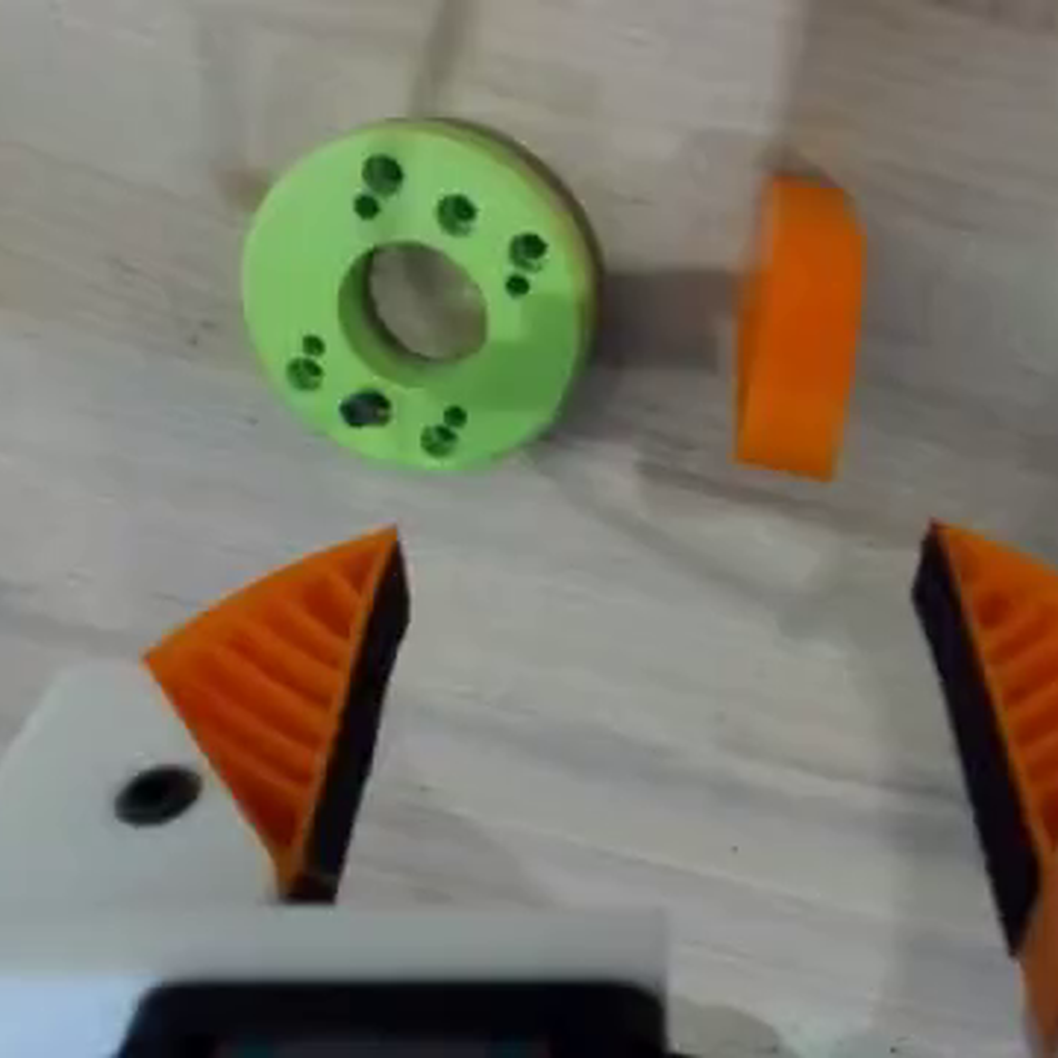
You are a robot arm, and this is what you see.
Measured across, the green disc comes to 8.8 centimeters.
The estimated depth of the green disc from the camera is 25.4 centimeters.
